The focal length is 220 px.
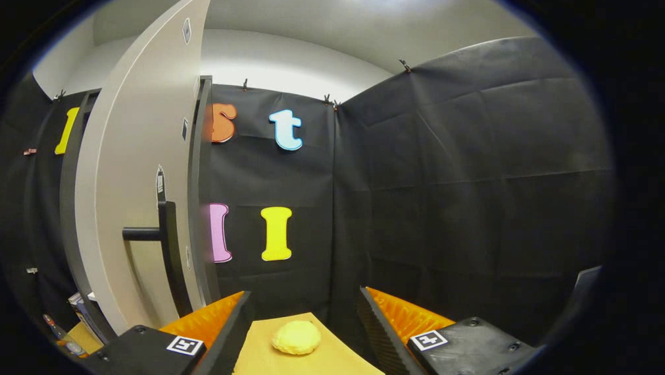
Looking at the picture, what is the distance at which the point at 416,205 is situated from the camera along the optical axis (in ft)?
2.20

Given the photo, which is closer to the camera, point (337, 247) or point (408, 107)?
point (408, 107)

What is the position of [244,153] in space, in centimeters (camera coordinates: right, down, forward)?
(-37.5, -16.9, 84.3)

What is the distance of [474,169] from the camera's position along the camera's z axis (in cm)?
49.7

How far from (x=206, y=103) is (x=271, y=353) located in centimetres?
76.6

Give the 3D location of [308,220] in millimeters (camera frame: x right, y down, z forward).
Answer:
(-112, 175, 973)

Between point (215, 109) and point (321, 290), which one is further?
point (321, 290)

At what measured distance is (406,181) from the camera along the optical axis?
2.354 ft

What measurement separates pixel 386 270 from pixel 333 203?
1.521 feet

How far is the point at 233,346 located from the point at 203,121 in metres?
0.39

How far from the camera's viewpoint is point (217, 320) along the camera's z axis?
81 mm

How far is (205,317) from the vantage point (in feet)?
0.27

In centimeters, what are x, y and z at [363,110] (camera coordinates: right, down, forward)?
(15.4, -40.6, 92.6)

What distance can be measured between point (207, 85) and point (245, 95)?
637 mm

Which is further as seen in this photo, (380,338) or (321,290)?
(321,290)

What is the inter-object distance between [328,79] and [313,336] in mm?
1591

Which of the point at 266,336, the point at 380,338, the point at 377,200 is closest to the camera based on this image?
the point at 380,338

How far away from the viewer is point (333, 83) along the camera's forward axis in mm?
1325

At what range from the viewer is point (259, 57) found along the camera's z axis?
106.2 cm

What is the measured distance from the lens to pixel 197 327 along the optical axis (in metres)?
0.07

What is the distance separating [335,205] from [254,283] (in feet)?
1.89

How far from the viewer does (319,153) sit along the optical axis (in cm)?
105.5

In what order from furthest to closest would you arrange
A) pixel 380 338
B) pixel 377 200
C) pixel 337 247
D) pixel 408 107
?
1. pixel 337 247
2. pixel 377 200
3. pixel 408 107
4. pixel 380 338
